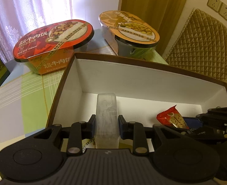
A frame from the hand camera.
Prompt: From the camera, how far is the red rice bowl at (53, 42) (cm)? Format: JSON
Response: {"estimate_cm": 19.8}

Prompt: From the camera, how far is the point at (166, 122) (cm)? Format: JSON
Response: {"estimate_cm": 16.0}

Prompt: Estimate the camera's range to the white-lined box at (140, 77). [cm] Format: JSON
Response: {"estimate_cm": 18.9}

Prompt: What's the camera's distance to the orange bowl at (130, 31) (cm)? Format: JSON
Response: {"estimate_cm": 24.6}

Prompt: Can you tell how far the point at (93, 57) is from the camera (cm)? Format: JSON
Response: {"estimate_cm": 16.0}

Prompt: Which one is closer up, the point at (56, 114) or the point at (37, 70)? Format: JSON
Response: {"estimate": "point at (56, 114)"}

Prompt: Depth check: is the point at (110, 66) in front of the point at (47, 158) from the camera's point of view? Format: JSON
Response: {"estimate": false}

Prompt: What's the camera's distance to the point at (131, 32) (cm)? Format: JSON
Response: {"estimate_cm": 24.4}

